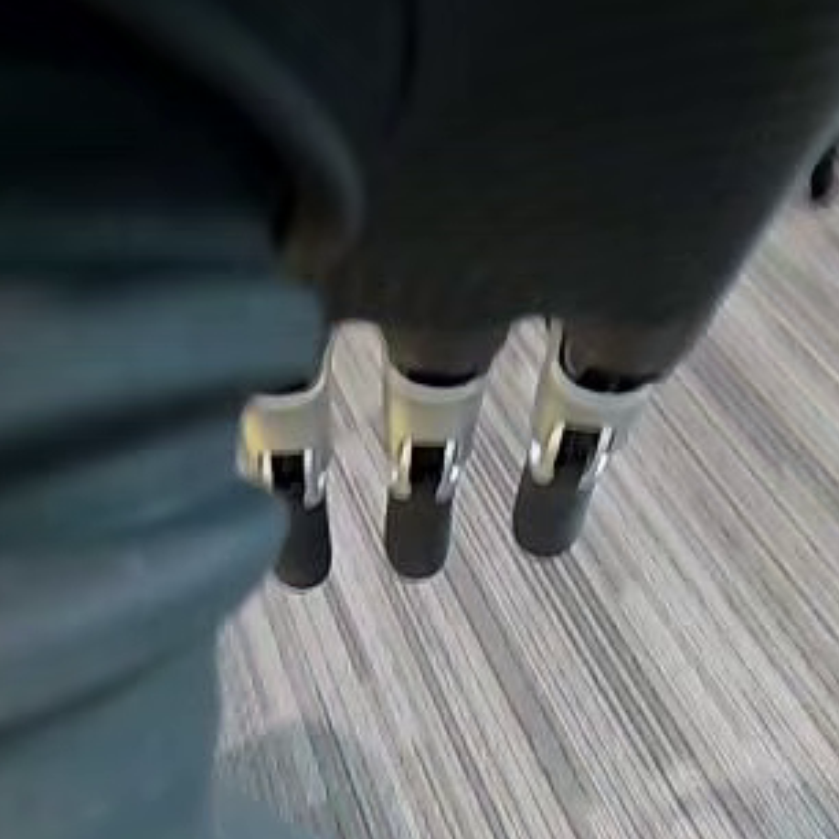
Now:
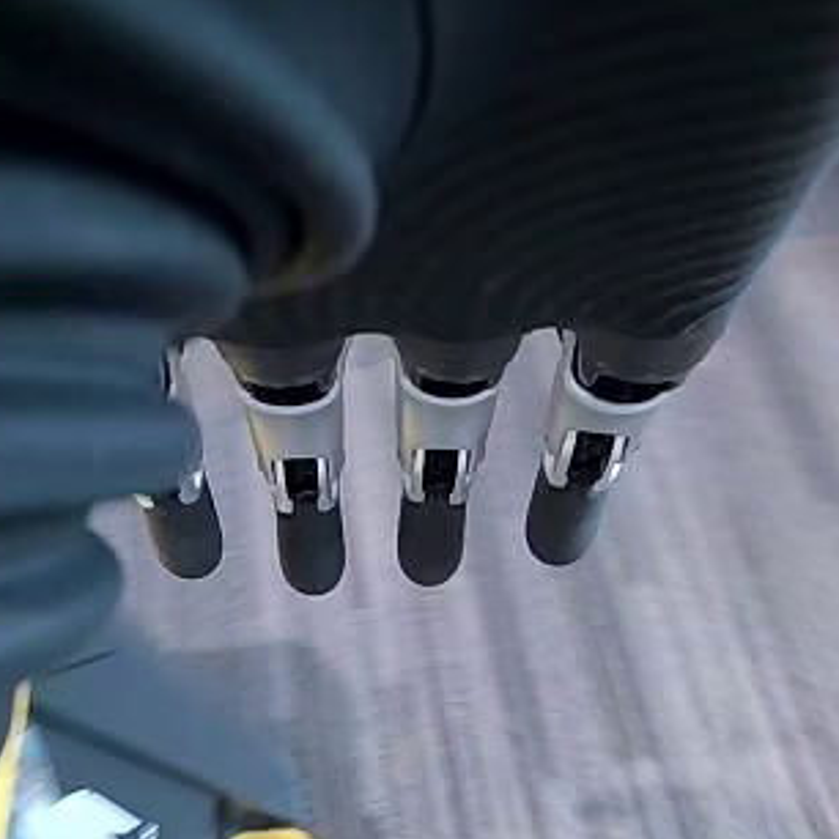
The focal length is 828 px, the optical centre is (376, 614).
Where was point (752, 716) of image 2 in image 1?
[774, 695]
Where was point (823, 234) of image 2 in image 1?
hidden
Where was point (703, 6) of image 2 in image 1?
on the gripper
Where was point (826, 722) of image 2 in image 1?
out of view
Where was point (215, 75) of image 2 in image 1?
on the gripper
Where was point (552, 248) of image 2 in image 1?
on the gripper
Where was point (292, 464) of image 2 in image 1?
on the gripper
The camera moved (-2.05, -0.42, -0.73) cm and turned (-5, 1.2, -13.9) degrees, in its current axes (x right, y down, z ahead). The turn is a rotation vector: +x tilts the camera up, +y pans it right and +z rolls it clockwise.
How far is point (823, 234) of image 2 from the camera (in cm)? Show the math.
In image 1: hidden, so can't triangulate
Depth by eye: about 71.0 cm
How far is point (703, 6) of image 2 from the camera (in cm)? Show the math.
In image 1: it moves with the camera, so can't triangulate
Depth by eye: about 5.0 cm
